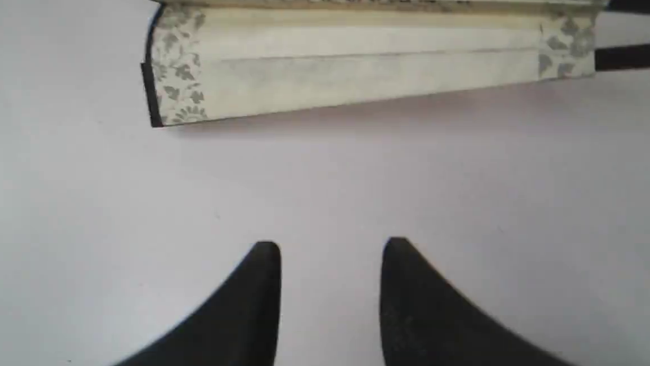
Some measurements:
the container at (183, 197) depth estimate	not in this picture
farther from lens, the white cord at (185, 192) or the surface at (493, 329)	not in this picture
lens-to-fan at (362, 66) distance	206 millimetres
